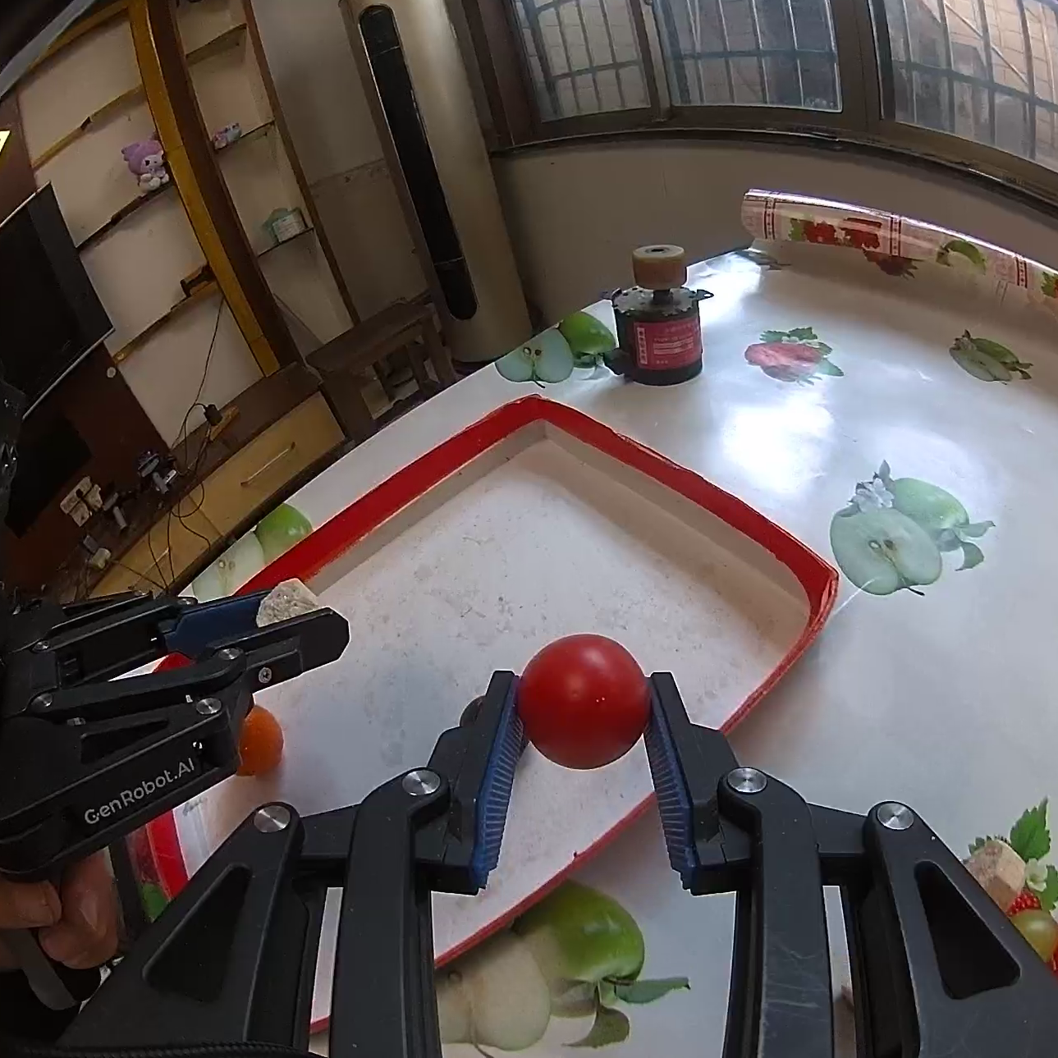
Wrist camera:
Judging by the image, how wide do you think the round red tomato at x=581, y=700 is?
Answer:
1.2 inches
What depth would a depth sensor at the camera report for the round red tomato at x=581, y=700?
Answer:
4.1 inches
